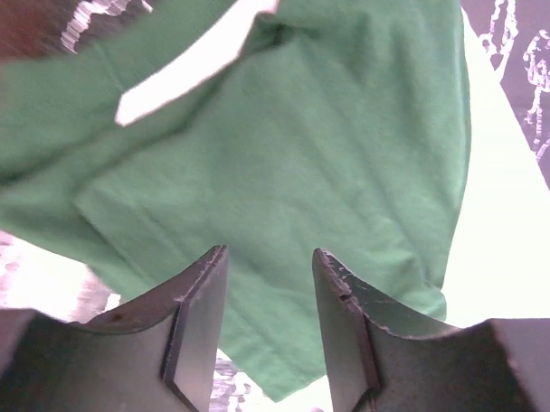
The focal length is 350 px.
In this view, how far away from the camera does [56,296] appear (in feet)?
0.634

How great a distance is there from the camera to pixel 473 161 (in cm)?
23.4

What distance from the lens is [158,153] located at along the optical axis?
0.606 feet

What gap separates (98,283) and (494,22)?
27.6 centimetres

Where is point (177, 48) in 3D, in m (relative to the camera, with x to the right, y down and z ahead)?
(-0.047, -0.077, 0.172)

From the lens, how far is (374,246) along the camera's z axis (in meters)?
0.224

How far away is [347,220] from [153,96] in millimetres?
128

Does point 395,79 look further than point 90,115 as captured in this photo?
Yes

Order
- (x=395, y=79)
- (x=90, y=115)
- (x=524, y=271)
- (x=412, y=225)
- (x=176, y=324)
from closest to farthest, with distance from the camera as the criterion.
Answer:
(x=176, y=324), (x=90, y=115), (x=395, y=79), (x=412, y=225), (x=524, y=271)

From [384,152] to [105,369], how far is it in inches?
7.33

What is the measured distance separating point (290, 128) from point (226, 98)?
38mm

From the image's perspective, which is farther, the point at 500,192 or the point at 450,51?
the point at 500,192

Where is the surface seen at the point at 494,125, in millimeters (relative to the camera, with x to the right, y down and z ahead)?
(144, -53, 230)

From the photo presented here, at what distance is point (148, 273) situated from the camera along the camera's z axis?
0.666ft

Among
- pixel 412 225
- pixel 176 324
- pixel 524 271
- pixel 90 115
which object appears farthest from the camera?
pixel 524 271

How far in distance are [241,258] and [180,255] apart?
0.036m

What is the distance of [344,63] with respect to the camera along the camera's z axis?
19.0cm

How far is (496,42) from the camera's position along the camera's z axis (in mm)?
213

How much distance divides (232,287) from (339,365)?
0.132 m

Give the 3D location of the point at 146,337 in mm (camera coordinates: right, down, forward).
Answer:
(-22, 23, 60)

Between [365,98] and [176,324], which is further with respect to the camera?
[365,98]

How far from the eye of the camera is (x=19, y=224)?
0.582 feet

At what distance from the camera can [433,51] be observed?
19.0cm
